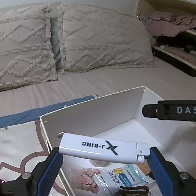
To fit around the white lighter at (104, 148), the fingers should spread 1.8 cm.
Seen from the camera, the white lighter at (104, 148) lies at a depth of 10.2 cm.
